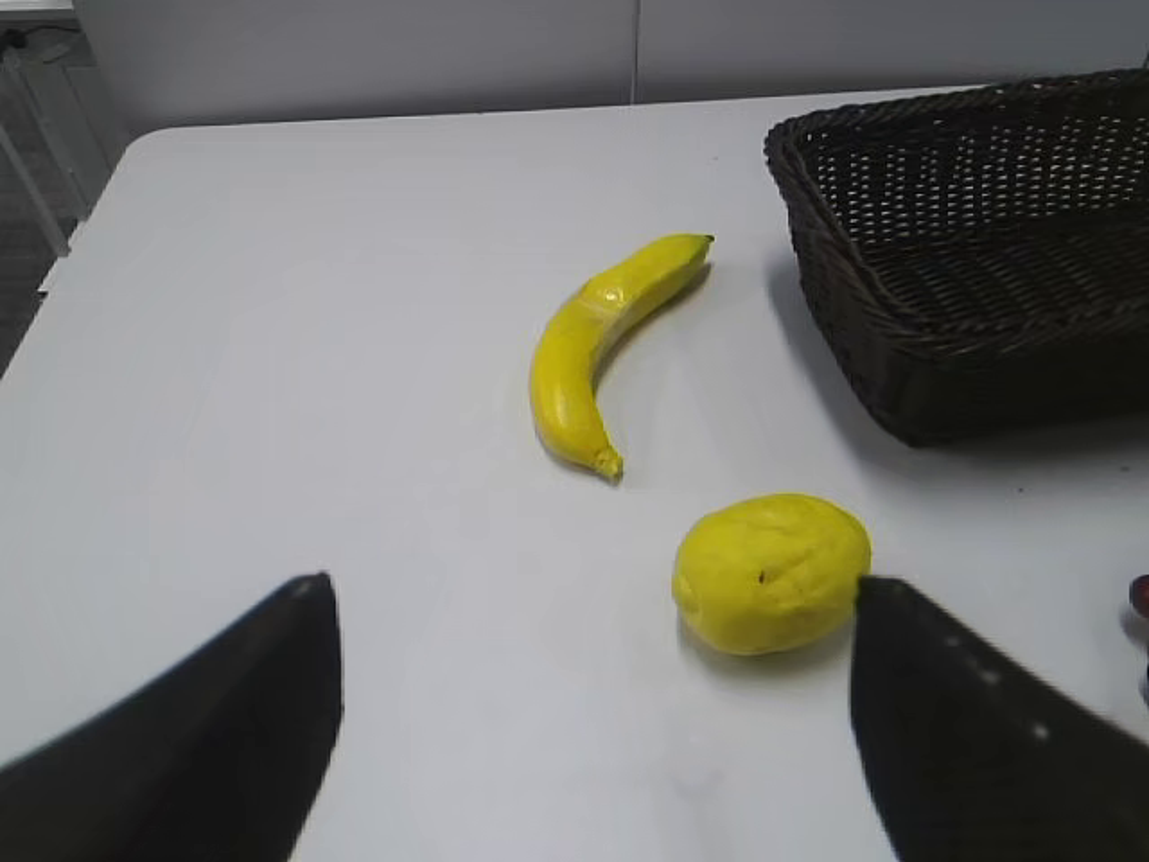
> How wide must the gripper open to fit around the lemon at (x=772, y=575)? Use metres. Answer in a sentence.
The real width of the lemon at (x=772, y=575) is roughly 0.085 m.
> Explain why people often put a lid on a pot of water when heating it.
A lid traps heat and steam, so the water boils sooner.
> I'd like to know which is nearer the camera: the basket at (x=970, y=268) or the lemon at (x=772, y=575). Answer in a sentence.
From the camera's viewpoint, the closer of the basket at (x=970, y=268) and the lemon at (x=772, y=575) is the lemon.
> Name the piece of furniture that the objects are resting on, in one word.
Table
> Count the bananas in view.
There is one banana.
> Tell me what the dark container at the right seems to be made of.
It seems to be made of woven wicker or a wicker-like plastic.
